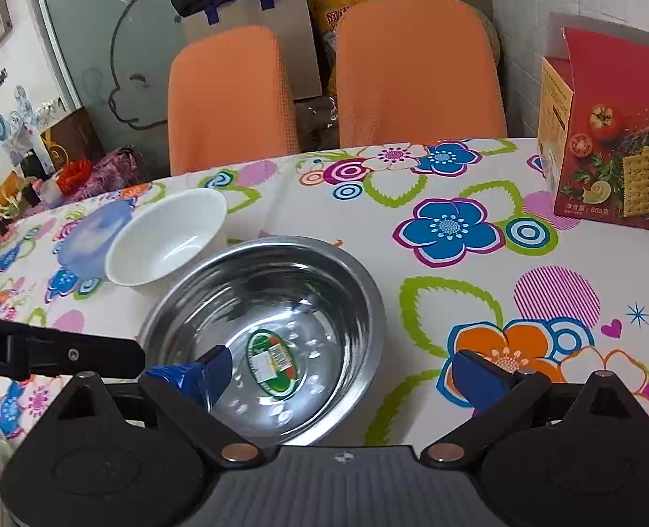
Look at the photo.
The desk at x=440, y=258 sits 24.7 centimetres from the camera.
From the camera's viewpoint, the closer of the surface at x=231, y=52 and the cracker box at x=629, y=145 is the cracker box at x=629, y=145.
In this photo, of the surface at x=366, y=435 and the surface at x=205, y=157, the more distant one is the surface at x=205, y=157.
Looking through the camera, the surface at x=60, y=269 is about 36.1 centimetres away.
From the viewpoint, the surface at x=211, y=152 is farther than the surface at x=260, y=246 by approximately 65.4 centimetres.
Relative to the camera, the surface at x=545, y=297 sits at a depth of 20.1 centimetres.
